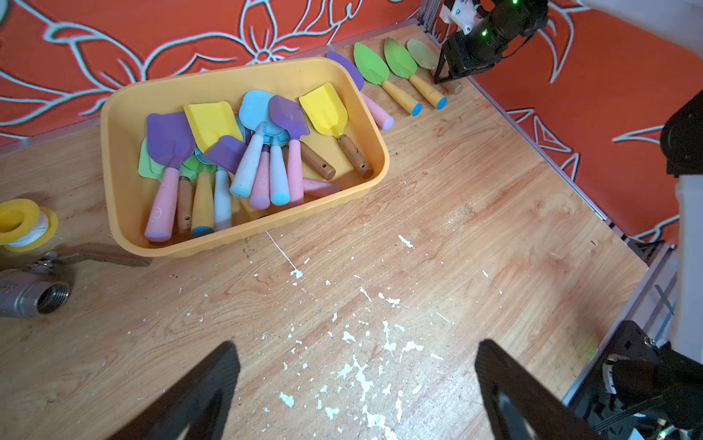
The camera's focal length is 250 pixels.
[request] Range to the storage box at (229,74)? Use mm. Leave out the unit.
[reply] 379
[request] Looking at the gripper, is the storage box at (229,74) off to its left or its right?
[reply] left
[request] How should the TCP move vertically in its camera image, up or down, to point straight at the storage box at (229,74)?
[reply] up
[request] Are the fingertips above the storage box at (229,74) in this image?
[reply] no
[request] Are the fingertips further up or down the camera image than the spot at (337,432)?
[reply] up
